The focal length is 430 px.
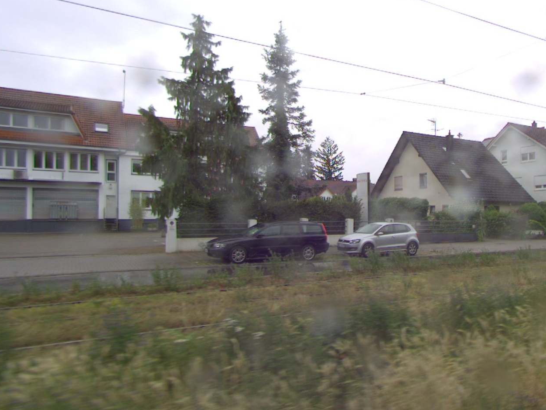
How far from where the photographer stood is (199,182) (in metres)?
21.9

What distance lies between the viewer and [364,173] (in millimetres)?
24733

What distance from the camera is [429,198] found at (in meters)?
35.5

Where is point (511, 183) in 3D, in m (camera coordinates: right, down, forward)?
(21.61, -1.92, 36.33)

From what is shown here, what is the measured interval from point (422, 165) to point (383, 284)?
99.8 feet

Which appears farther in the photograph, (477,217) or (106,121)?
(106,121)

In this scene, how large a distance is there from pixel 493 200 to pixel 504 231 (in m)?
5.77

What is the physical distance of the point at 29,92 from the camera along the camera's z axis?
4356cm

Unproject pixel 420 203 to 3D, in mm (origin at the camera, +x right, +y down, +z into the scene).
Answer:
(11377, -127, 31810)

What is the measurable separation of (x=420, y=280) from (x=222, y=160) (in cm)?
1359

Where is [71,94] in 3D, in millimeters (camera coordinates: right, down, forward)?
(-19358, -10269, 45120)

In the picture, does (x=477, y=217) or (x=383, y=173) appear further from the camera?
(x=383, y=173)

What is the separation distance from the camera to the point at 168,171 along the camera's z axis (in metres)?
19.2

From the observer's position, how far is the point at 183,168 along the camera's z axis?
69.4ft

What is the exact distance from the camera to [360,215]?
2464cm

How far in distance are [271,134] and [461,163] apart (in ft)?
67.6

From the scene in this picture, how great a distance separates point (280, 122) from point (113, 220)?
79.2 feet

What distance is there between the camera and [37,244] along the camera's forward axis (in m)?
23.1

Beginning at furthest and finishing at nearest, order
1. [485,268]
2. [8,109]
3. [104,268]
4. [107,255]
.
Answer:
[8,109]
[107,255]
[104,268]
[485,268]

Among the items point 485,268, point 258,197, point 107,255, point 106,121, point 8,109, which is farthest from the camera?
point 106,121

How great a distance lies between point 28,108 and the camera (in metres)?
40.2

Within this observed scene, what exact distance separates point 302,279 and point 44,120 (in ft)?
128
